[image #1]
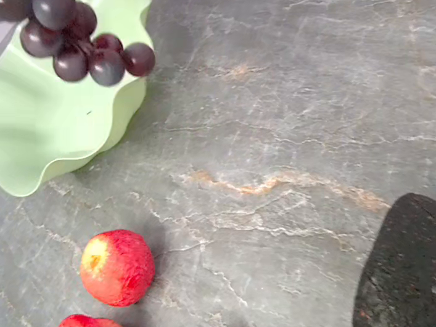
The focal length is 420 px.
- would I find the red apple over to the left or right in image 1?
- Left.
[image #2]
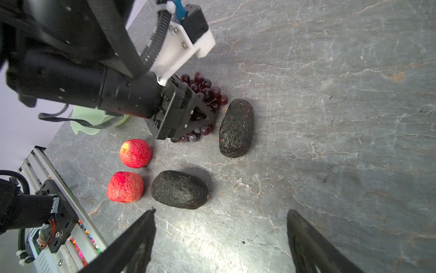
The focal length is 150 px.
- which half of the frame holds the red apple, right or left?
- Left.
